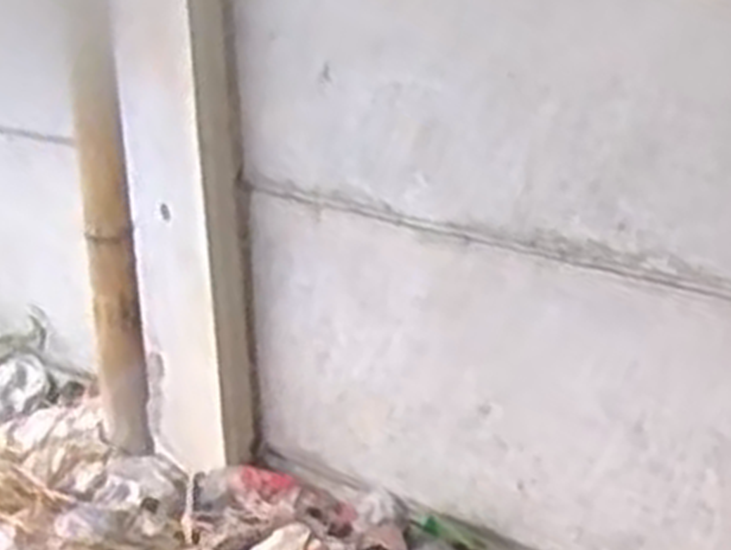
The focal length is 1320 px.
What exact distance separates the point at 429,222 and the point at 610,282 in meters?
0.254

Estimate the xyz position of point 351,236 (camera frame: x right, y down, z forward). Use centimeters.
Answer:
(-1.7, -4.9, 166.2)

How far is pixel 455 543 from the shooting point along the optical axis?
165.1cm

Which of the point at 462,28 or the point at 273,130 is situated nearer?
the point at 462,28

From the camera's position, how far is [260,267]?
5.798 ft

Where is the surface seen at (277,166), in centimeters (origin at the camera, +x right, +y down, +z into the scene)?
(-11.4, -14.1, 172.6)

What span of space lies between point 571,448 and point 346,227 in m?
0.395

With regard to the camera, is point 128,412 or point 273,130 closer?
point 273,130

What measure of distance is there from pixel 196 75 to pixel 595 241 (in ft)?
1.997

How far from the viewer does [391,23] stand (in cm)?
154.2

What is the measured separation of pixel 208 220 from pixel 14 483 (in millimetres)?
474

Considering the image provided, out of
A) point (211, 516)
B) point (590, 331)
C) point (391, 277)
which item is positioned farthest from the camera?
point (211, 516)

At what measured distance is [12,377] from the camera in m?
2.179

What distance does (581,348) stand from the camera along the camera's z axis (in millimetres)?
1468

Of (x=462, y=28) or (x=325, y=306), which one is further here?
(x=325, y=306)

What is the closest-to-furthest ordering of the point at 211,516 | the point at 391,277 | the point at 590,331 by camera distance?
the point at 590,331 → the point at 391,277 → the point at 211,516

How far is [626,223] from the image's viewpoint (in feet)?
4.541

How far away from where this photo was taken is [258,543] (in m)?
1.718

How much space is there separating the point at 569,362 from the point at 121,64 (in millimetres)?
709

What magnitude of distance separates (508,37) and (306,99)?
346 mm

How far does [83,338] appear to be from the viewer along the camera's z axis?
2177mm

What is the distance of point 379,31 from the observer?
1.556 metres

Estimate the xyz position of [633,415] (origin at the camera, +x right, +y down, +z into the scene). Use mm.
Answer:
(294, 155, 1447)
